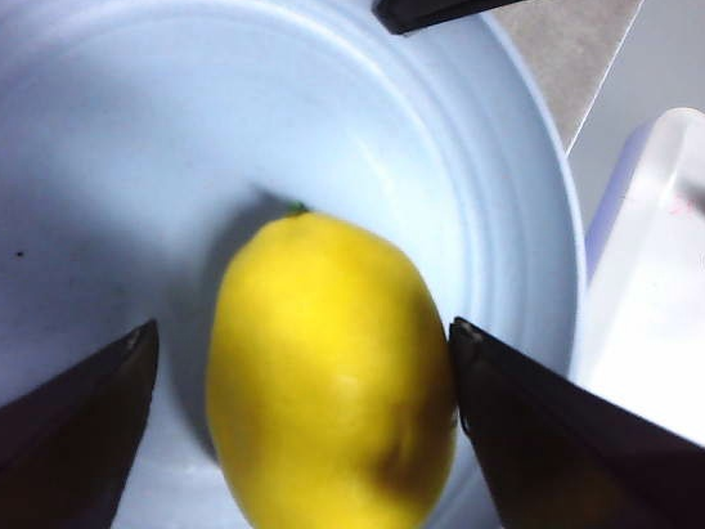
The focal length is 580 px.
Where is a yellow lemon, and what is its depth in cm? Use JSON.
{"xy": [331, 403], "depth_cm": 10.9}
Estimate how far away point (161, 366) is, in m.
0.176
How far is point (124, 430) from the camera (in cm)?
11.0
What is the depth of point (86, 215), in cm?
17.3
